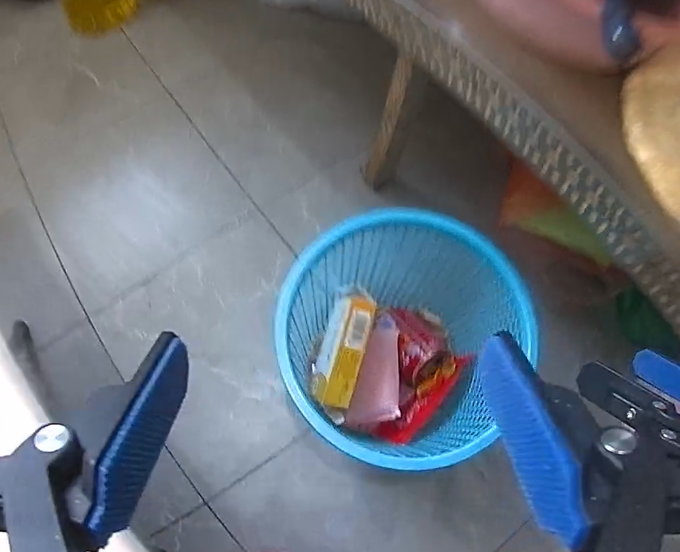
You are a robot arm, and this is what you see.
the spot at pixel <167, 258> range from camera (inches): 26.5
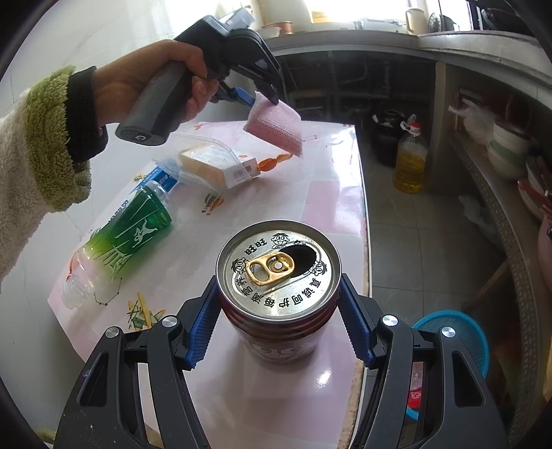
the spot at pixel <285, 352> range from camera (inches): 4.1
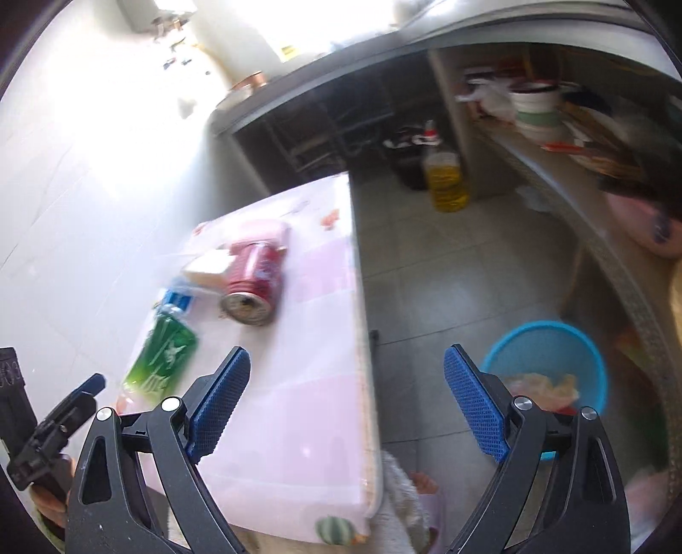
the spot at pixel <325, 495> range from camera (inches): 5.5
